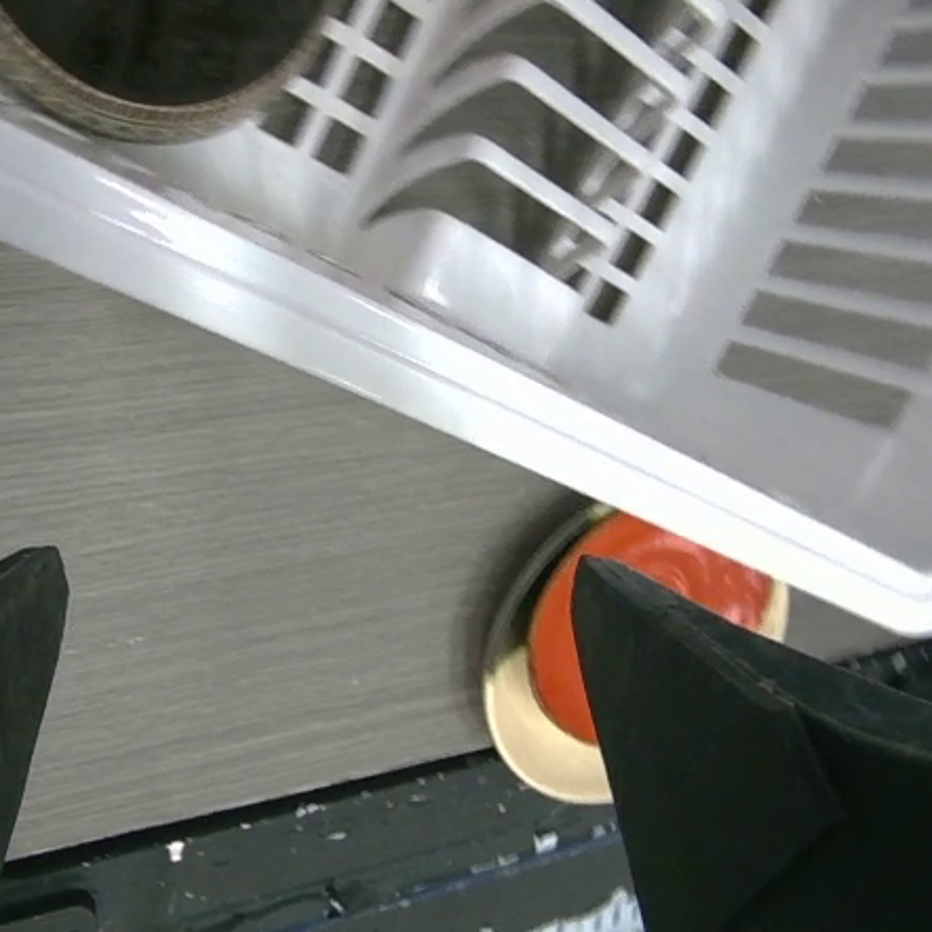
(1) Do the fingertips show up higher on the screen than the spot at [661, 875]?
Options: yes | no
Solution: yes
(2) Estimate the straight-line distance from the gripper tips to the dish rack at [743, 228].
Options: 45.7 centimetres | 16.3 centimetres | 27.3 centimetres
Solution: 27.3 centimetres
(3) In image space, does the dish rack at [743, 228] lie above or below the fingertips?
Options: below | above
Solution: above
